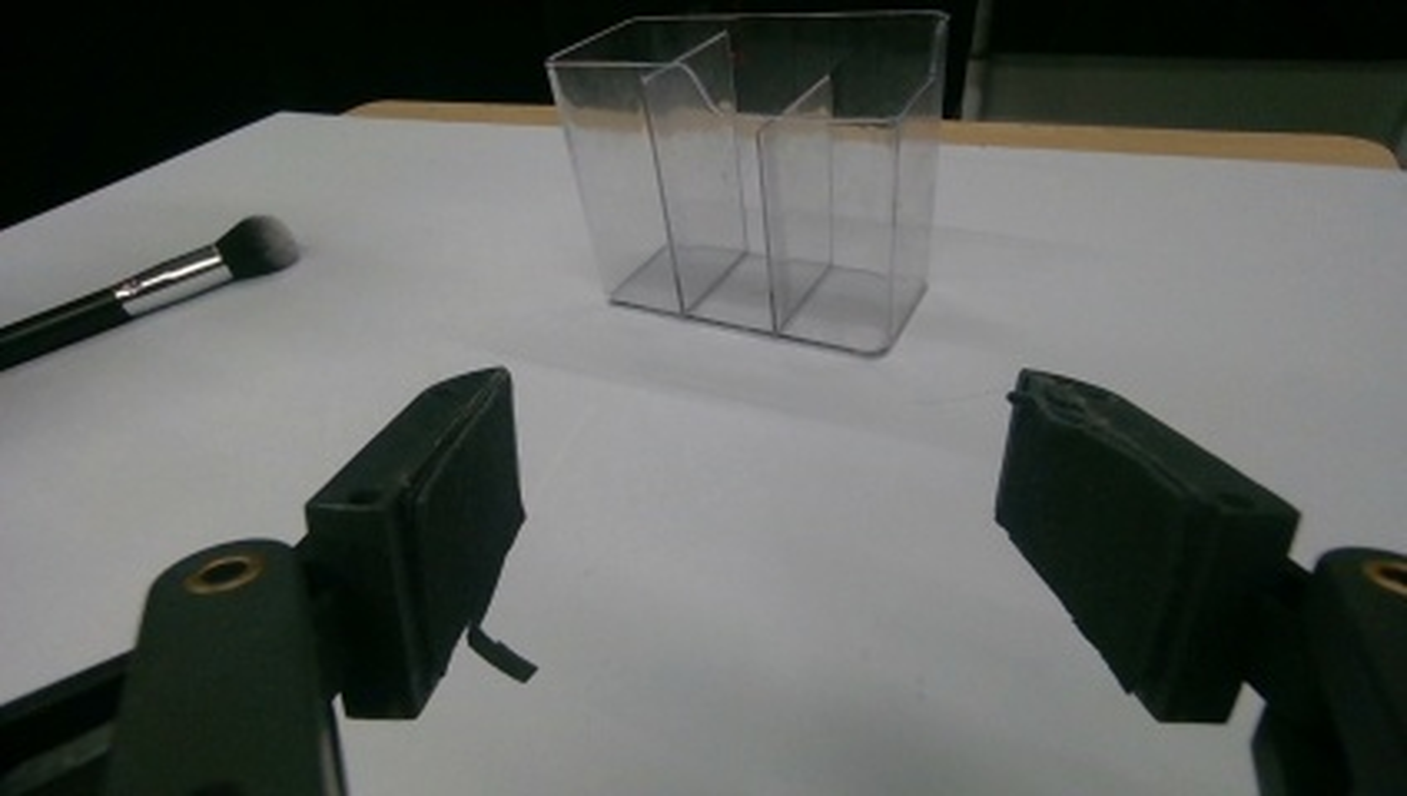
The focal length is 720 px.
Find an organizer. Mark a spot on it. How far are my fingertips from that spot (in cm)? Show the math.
Where the fingertips would meet: pixel (759, 439), depth ≈ 11.2 cm
Organizer: pixel (748, 121), depth ≈ 22.5 cm
Ahead = object depth - fingertip depth = 22.5 - 11.2 = 11.3 cm
Right of the fingertips ≈ 0.6 cm
Down from the fingertips ≈ -9.3 cm
Distance = √(ahead² + right² + down²) = √(11.3² + 0.6² + (-9.3)²) = 14.6 cm
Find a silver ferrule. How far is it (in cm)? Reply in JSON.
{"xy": [187, 273], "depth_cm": 37.1}
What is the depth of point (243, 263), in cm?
37.8
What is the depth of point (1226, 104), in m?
1.329
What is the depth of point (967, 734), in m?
0.156
